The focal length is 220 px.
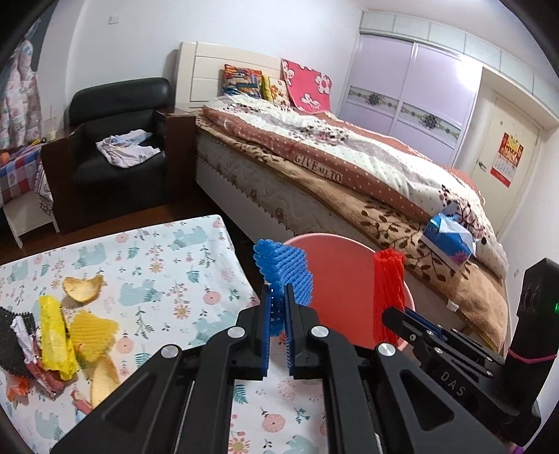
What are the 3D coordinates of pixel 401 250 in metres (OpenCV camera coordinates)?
(0.296, 0.031, 0.455)

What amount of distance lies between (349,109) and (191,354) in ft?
10.978

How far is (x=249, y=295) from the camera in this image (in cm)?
26.6

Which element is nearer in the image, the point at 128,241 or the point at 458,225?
the point at 128,241

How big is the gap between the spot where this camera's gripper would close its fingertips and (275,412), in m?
0.143

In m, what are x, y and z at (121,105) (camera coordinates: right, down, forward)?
(-1.079, -0.909, 0.976)

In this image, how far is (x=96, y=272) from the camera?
0.757ft

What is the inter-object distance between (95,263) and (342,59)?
3301mm

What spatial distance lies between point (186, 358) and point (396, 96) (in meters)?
3.095

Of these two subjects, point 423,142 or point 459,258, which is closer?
point 459,258

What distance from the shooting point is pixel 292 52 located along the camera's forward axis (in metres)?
1.661

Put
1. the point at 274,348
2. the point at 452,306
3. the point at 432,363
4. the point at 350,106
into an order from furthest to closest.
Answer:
the point at 350,106
the point at 452,306
the point at 274,348
the point at 432,363

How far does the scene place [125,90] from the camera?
0.955 m

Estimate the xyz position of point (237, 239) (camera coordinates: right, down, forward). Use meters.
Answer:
(-0.201, 0.008, 1.060)

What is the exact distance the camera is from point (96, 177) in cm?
76.3

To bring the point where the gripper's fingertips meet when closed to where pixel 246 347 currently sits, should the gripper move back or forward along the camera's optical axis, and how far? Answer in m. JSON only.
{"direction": "back", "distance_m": 0.059}

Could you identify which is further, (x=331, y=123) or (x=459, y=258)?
(x=331, y=123)

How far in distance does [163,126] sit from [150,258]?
1.017 metres

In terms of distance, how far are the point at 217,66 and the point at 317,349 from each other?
1949 mm

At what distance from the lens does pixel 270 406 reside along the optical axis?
167mm

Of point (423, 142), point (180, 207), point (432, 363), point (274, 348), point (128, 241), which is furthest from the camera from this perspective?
point (423, 142)

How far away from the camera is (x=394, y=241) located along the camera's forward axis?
46.9 centimetres

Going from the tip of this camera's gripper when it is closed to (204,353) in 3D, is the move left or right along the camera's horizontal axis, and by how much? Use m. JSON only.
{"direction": "left", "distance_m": 0.025}

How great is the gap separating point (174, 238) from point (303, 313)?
291 mm

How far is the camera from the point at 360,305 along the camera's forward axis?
0.364 m

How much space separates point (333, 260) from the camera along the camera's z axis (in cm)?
36.8

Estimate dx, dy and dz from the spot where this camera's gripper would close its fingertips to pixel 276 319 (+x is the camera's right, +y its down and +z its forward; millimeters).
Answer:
(-1, 8, -23)
